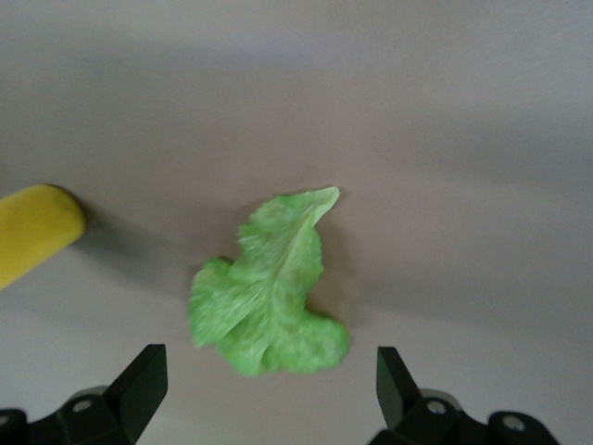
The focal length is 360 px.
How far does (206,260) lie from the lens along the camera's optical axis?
0.909 ft

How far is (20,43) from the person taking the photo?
22.4 cm

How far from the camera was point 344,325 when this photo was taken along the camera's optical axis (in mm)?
283

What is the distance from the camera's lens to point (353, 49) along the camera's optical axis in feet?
0.648

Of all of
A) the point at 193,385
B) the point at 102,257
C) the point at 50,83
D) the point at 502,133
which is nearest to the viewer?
the point at 502,133

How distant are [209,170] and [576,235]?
24.0 cm

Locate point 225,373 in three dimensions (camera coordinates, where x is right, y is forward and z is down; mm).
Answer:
(-68, 330, 138)

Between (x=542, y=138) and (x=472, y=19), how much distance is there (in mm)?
77

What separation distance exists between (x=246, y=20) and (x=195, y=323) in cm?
20.5

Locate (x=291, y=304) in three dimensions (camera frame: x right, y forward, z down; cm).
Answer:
(-0.5, 25.5, 5.7)

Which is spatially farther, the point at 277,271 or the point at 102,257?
the point at 102,257

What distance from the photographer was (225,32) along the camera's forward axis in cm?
20.4

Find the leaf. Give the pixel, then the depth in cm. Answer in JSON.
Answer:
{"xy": [269, 289], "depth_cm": 25.3}

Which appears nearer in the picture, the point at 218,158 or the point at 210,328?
the point at 218,158

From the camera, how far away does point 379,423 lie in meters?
0.328

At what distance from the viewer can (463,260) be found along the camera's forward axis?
0.243 m

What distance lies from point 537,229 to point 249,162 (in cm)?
18.9

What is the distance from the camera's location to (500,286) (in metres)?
0.247
